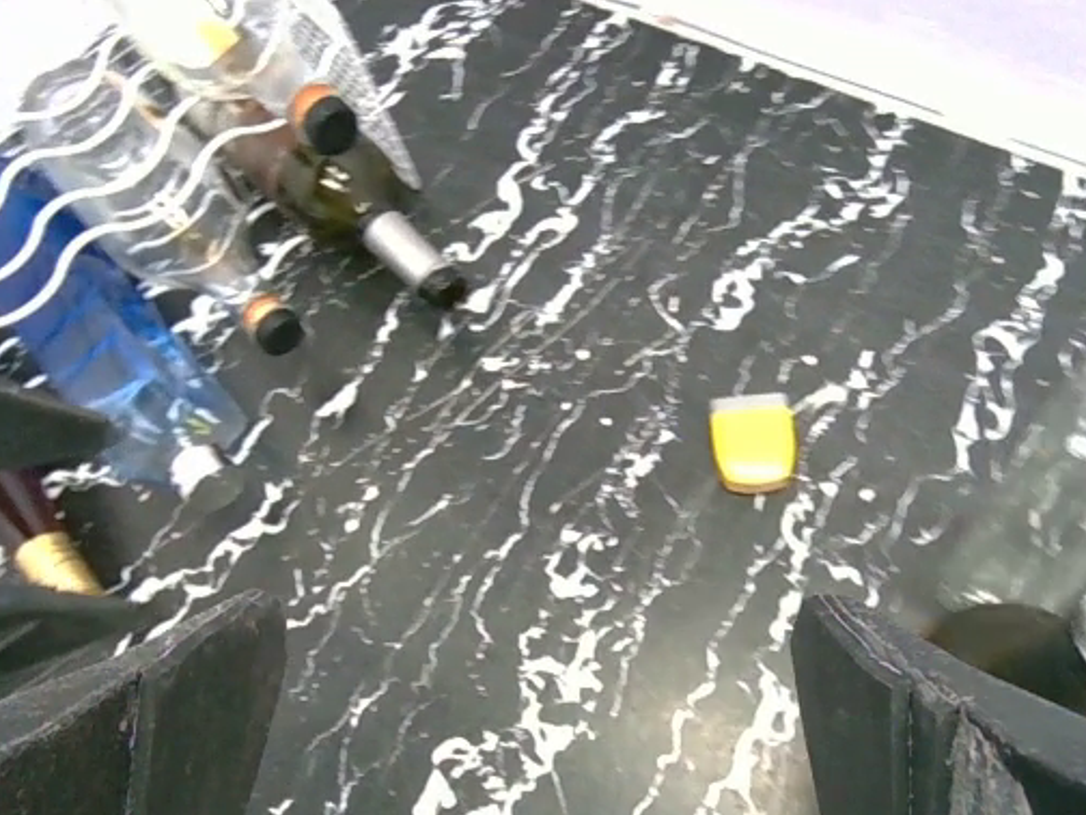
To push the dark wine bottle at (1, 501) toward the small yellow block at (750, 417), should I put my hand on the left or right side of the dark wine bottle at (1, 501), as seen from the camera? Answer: Left.
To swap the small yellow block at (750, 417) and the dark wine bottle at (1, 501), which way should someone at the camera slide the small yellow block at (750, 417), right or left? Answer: Left.
